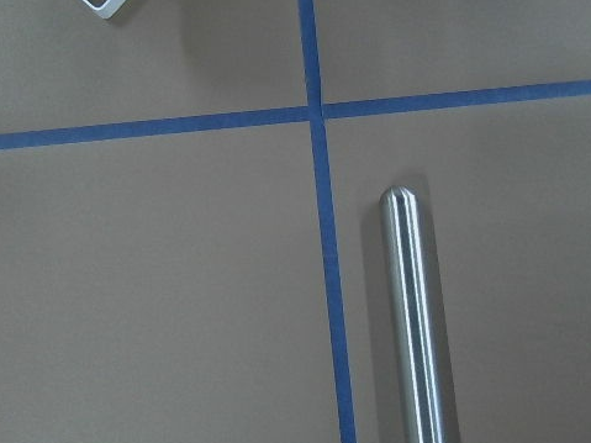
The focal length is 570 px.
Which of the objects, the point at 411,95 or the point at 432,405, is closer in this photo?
the point at 432,405

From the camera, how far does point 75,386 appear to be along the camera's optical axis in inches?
14.45

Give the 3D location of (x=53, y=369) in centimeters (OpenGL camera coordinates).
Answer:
(-15.5, -9.5, -36.8)

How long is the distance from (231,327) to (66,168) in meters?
0.147

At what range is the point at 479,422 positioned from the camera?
0.364m

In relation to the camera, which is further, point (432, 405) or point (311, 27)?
point (311, 27)

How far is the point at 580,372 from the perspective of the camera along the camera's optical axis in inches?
14.40

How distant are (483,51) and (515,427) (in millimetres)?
246

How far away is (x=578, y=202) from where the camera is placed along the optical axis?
0.372 m

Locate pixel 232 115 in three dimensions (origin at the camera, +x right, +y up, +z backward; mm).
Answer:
(-41, 68, -376)

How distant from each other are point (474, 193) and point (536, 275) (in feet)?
0.221

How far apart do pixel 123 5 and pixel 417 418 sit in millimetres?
322

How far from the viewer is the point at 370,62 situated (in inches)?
14.84

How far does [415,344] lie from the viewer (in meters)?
0.353

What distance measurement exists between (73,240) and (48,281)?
31 mm

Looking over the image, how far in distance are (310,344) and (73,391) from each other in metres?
0.155

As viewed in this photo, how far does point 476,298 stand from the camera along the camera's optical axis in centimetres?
36.9

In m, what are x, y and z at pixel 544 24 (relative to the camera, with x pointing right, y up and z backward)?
(0.163, 0.129, -0.378)

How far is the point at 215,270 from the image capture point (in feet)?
1.216

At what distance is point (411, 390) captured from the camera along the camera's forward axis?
0.351 m

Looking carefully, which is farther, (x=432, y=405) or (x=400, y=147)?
(x=400, y=147)
